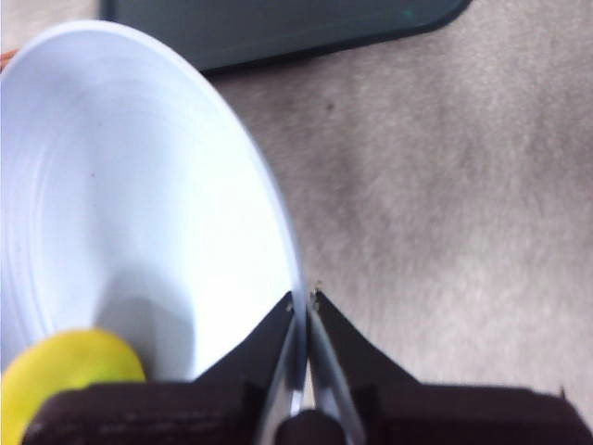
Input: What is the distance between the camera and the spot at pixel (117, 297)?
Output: 19.4 centimetres.
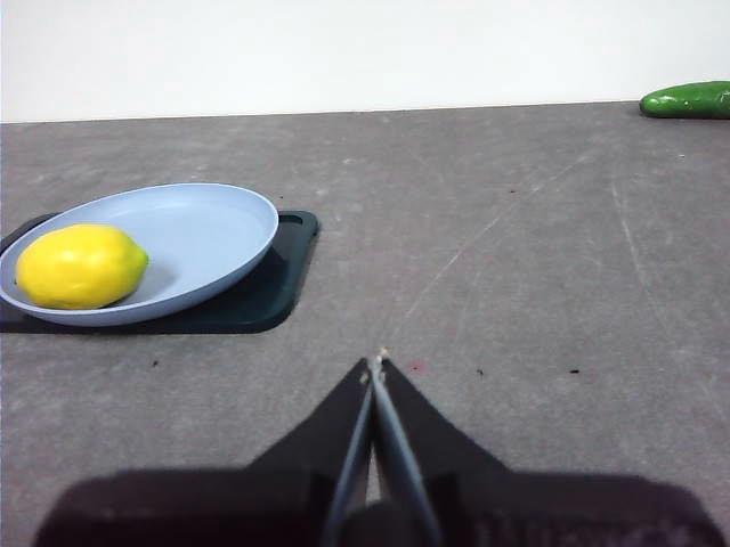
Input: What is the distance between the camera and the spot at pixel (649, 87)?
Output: 70.8 centimetres.
